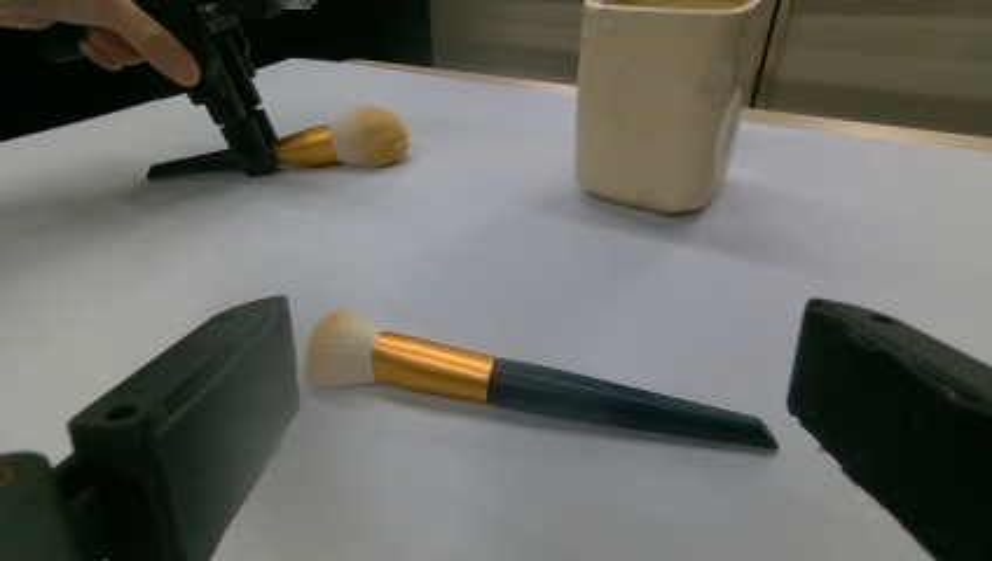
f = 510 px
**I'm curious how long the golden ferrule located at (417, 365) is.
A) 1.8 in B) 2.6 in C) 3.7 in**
A

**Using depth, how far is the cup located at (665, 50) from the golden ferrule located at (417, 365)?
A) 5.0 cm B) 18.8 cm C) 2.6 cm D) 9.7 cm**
B

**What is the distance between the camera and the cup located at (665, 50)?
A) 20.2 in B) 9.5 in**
B

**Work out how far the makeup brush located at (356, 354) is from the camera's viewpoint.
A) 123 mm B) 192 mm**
B

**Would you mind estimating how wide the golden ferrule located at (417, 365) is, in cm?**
1.7 cm

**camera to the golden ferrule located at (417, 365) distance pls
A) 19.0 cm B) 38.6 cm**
A

